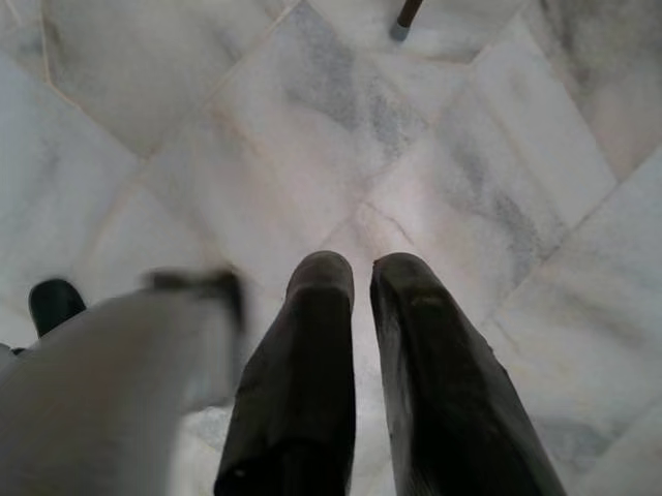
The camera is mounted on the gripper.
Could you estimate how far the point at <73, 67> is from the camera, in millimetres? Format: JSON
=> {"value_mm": 597}
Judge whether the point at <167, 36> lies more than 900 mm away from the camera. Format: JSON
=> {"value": false}
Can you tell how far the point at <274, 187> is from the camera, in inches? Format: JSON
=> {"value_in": 25}
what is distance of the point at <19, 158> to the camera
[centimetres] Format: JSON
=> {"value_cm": 60}
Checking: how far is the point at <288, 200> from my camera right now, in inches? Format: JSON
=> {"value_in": 25}
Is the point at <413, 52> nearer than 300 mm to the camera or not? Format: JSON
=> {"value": false}
